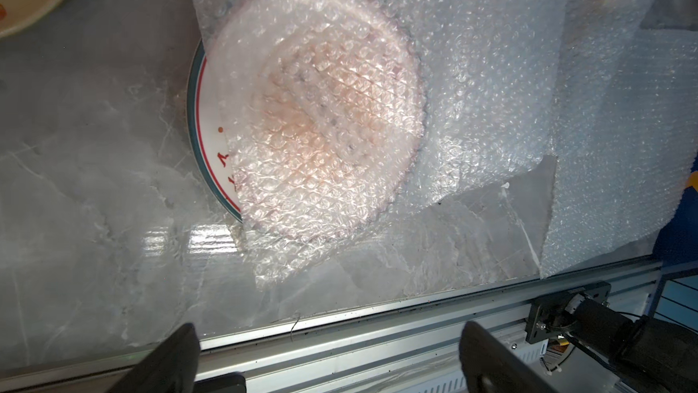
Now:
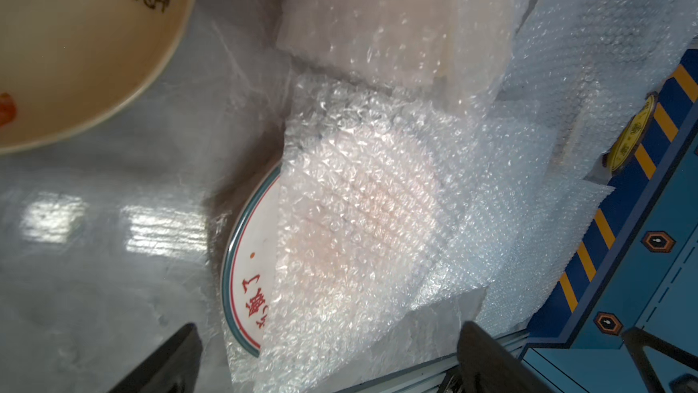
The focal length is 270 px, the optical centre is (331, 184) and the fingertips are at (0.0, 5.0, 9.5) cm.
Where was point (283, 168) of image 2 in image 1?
[205, 42]
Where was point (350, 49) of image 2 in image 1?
out of view
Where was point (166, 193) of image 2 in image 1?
[136, 83]
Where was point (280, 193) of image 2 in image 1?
[215, 68]
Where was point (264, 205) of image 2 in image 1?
[207, 82]
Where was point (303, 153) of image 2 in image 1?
[220, 23]
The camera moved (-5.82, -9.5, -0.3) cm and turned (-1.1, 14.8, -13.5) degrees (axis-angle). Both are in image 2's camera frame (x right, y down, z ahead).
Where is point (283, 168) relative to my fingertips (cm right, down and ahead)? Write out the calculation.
Same point in image 1: (205, 42)
Lens distortion: small
Corrected for the turn = (205, 42) rotated by (1.1, -14.8, 13.5) degrees = (152, -27)
Disparity in y = -27 − 168 = -195 px
Pixels from centre = -27 − 184 = -211 px
Depth = (focal length × move down − pixels from centre × move ahead) / disparity = (270 × (-9.5) − (-211) × (-0.3)) / (-195) = (-2565 − 63.3) / (-195) = -2628.3 / (-195) = 13.5 cm
Right of the camera = (x − centre x) × depth / focal length = (283 − 331) × 13.5 / 270 = -2.4 cm
Down from the camera = (y − centre y) × depth / focal length = (168 − 184) × 13.5 / 270 = -0.8 cm
From the fingertips = (right, down, depth) − fingertips = (-2.4, -0.8, 13.5) − (0.0, 5.0, 9.5) = (-2.4, -5.8, 4.0) cm
Would closing now pinch that exact spot? no
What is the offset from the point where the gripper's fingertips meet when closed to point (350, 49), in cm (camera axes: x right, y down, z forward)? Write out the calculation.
Same point in image 1: out of view, so can't triangulate
Depth ≈ 11.4 cm
Right of the camera ≈ 0.8 cm
Down from the camera ≈ -5.3 cm
From the fingertips = (right, down, depth) − fingertips = (0.8, -5.3, 11.4) − (0.0, 5.0, 9.5) = (0.8, -10.3, 1.9) cm
Would closing now pinch that exact spot? no
